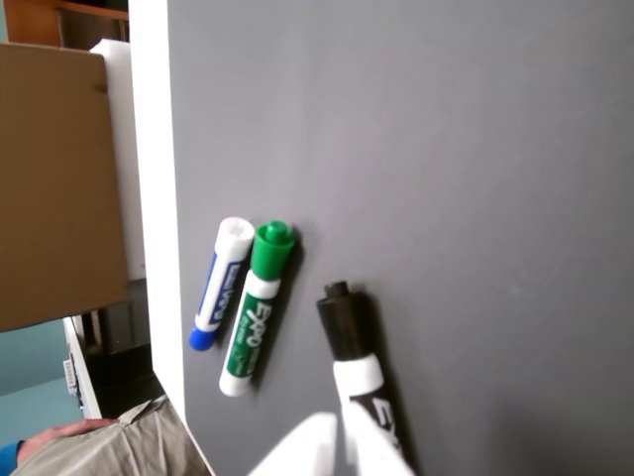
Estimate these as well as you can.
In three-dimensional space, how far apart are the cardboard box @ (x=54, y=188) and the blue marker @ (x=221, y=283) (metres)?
0.506
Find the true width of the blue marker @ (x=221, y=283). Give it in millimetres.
17
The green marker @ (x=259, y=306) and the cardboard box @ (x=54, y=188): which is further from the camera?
cardboard box
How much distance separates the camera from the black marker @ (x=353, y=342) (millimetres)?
118
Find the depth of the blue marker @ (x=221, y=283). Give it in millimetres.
202
